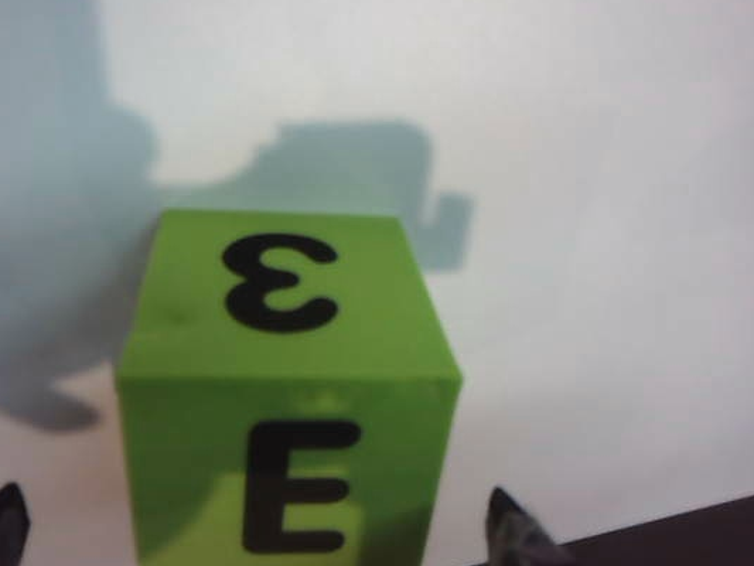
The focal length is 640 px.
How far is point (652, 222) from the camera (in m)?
0.145
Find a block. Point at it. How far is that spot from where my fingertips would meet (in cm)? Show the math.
Where the fingertips would meet: pixel (253, 511), depth ~ 9.5 cm
Block: pixel (290, 379), depth ~ 9.1 cm
Ahead = object depth - fingertip depth = 9.1 - 9.5 = -0.4 cm
Right of the fingertips ~ 0.6 cm
Down from the fingertips ~ -2.0 cm
Total distance = sqrt(ahead**2 + right**2 + down**2) = sqrt((-0.4)**2 + 0.6**2 + (-2.0)**2) = 2.1 cm
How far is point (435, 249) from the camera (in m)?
0.144
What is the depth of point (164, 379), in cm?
9.0
